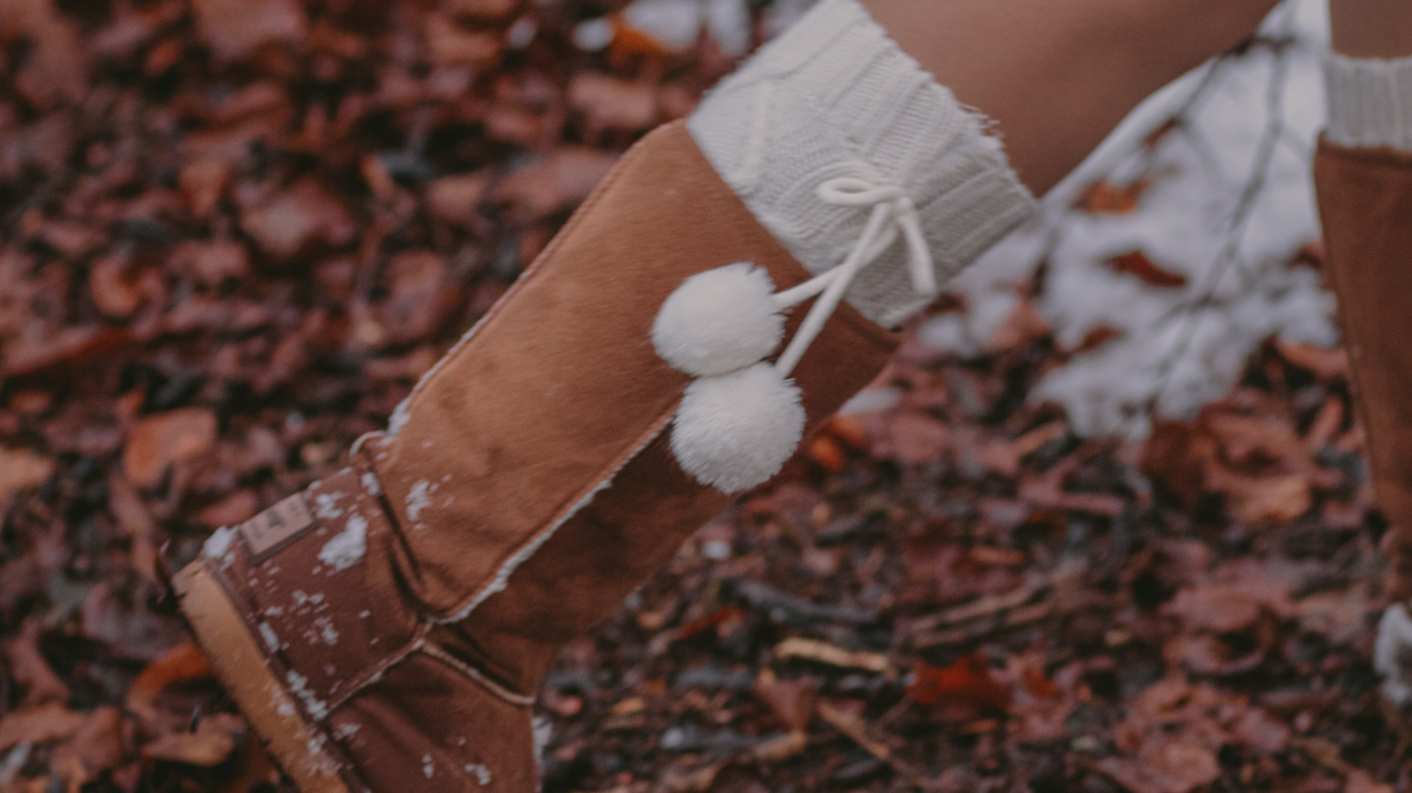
Find the distance between the sheepskin boot cuff at x=853, y=146 and the camera. I need it in cm. Format: JSON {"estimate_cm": 76.7}
how wide would u say the sheepskin boot cuff at x=853, y=146 is
I need it in cm. Format: JSON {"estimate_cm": 12.4}
Quick check: width of the fur pom pom at x=738, y=428? I need it in cm. Format: JSON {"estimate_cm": 5.8}
